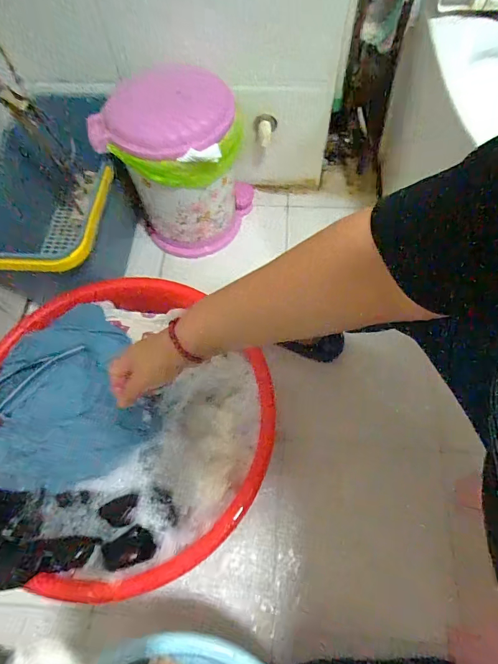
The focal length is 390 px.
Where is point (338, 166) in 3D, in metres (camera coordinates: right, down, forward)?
(0.256, -0.470, 1.108)

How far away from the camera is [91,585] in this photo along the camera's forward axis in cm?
52.7

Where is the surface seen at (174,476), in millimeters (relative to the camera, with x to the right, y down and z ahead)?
(-115, 223, 599)

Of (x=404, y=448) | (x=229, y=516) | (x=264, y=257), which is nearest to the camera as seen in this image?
(x=229, y=516)

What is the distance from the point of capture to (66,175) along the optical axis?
79.0 cm

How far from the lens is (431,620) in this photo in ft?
2.06

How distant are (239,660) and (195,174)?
0.75 meters

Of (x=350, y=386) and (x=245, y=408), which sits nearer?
(x=245, y=408)

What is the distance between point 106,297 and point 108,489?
336mm

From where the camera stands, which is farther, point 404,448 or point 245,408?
point 404,448

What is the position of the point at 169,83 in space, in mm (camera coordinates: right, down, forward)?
(-141, -441, 690)

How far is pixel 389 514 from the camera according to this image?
2.333ft

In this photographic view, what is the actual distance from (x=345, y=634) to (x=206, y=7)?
104.3cm

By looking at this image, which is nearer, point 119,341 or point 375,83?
point 119,341

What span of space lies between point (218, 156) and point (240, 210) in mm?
290

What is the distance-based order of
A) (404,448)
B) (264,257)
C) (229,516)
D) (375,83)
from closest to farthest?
(229,516), (404,448), (375,83), (264,257)

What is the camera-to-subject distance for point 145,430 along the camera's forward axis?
62.3cm

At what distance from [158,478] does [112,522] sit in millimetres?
86

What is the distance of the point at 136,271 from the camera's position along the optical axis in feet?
3.64

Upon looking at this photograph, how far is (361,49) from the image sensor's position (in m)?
0.78

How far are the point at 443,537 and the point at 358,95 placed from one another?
94.4 cm

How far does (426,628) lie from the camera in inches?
24.56

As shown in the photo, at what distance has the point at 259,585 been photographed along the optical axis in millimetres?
656
